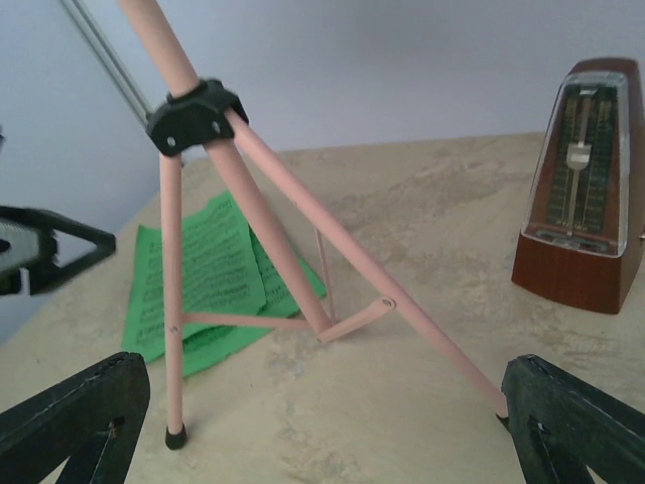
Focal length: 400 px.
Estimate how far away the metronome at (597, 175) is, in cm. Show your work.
Physical size ≈ 20.4 cm
Edge pixels: (565, 303), (628, 58)
Size in pixels = sqrt((628 - 565)^2 + (303 - 58)^2) = 253 px
Depth = focal length * physical size / size in pixels = 400 * 20.4 / 253 = 32.3 cm
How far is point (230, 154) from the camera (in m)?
0.25
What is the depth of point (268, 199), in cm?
68.0
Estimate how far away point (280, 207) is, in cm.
64.7
